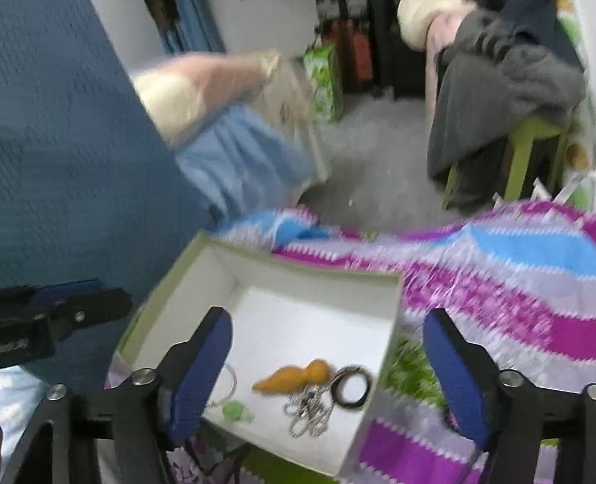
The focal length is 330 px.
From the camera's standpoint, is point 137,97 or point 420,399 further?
point 137,97

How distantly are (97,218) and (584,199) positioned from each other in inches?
38.65

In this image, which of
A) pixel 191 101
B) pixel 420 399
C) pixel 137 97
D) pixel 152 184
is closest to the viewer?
pixel 420 399

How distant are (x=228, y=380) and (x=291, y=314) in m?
0.116

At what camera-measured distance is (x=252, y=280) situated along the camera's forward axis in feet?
1.370

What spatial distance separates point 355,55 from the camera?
144.4 centimetres

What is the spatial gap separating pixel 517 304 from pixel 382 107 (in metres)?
1.413

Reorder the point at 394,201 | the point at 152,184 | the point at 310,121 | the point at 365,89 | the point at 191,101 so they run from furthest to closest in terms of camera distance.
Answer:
the point at 365,89, the point at 394,201, the point at 310,121, the point at 191,101, the point at 152,184

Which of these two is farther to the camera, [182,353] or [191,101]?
[191,101]

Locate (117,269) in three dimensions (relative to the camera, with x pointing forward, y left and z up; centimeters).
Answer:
(36.4, 22.7, -3.7)

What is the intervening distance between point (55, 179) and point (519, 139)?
0.829 m

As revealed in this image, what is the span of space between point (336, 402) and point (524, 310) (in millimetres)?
246

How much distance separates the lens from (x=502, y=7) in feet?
2.077

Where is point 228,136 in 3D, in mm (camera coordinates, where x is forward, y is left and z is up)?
(565, 130, 191)

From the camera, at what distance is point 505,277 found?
0.339m

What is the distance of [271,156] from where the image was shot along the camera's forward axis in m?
0.654

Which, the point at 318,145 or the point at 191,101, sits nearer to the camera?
the point at 191,101

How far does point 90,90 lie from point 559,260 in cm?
62.8

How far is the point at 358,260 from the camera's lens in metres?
0.406

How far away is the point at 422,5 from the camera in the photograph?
0.876 metres

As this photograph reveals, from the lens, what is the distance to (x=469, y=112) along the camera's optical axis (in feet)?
2.094

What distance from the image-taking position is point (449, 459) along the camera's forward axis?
243mm

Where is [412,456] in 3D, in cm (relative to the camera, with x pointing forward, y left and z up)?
(25.0, -10.5, -21.0)
